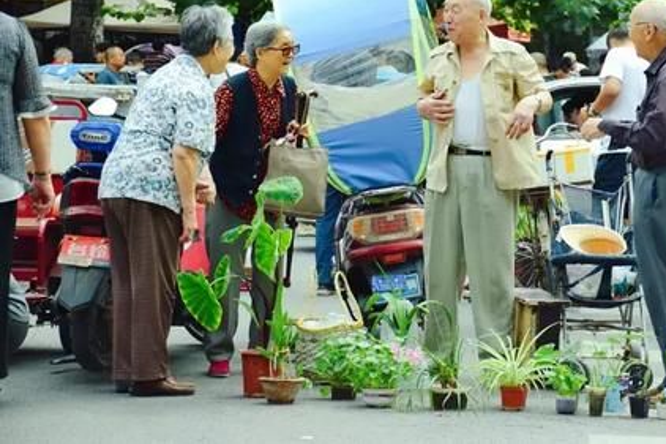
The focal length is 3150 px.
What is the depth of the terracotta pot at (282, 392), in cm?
1465.9
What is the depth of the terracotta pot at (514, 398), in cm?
1455.1
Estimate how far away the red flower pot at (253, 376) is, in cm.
1504.0
